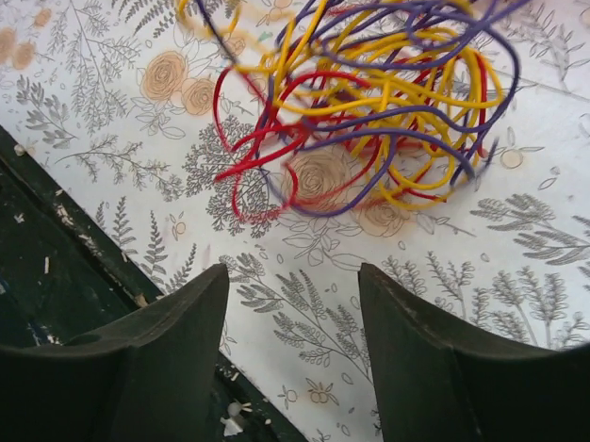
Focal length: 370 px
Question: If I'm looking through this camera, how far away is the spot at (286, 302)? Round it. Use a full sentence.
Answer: In camera coordinates, the spot at (286, 302) has a depth of 20 cm.

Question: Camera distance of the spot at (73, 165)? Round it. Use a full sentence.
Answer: Seen from the camera, the spot at (73, 165) lies at a depth of 28 cm.

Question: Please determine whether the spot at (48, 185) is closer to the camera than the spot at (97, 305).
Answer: No.

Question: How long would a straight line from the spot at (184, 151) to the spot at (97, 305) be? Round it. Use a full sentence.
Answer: The distance from the spot at (184, 151) to the spot at (97, 305) is 12 cm.

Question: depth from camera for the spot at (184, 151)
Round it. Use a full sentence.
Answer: The range from the camera to the spot at (184, 151) is 25 cm.

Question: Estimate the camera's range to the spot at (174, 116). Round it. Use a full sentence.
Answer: From the viewpoint of this photo, the spot at (174, 116) is 25 cm away.

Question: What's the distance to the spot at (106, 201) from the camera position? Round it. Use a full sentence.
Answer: The spot at (106, 201) lies at roughly 26 cm from the camera.

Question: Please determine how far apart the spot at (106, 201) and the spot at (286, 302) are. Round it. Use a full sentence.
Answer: In the real scene, the spot at (106, 201) and the spot at (286, 302) are separated by 16 cm, point to point.

